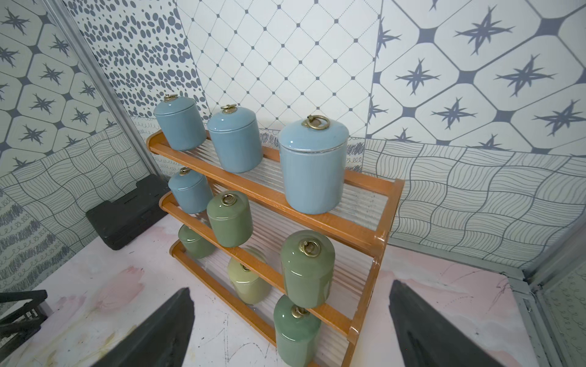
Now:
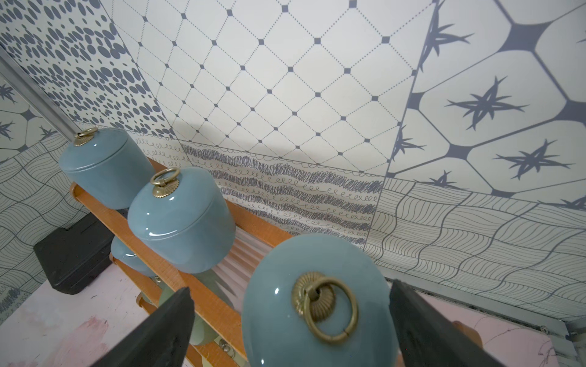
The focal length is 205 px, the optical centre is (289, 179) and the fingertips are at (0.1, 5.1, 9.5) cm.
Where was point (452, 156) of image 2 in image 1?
[406, 115]
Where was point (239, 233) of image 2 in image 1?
[264, 162]
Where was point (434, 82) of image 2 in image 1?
[386, 64]
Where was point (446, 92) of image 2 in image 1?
[393, 70]
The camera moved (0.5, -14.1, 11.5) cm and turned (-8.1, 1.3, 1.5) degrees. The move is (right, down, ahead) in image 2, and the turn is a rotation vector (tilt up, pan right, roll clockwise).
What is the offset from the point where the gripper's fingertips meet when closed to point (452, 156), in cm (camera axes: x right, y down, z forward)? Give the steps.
Match in image 1: (406, 115)
Lens distortion: small, but non-square pixels can throw off triangulation
Estimated depth ≈ 24.8 cm
Right of the camera ≈ 19.7 cm
Down from the camera ≈ -2.6 cm
Offset = (right, down, depth) - fingertips = (19.7, -2.6, 24.8) - (0.1, 5.1, 9.5) = (19.6, -7.7, 15.3) cm
If I closed now, would that point be between the fingertips? no
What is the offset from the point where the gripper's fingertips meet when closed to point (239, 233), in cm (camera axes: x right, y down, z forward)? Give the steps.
Match in image 1: (264, 162)
Lens distortion: small
Without the rotation = (264, 162) rotated by (8.1, -1.3, -1.5) degrees = (258, 133)
Parallax in y = 133 - 233 = -100 px
Pixels from centre = 133 - 179 = -46 px
Depth = (focal length × move down - pixels from centre × move ahead) / parallax = (205 × (-14.1) - (-46) × 11.5) / (-100) = (-2890.5 - (-529)) / (-100) = -2361.5 / (-100) = 23.6 cm
Right of the camera ≈ -5.8 cm
Down from the camera ≈ 5.8 cm
Offset = (right, down, depth) - fingertips = (-5.8, 5.8, 23.6) - (0.1, 5.1, 9.5) = (-5.9, 0.7, 14.1) cm
If I closed now, would that point be between the fingertips? no
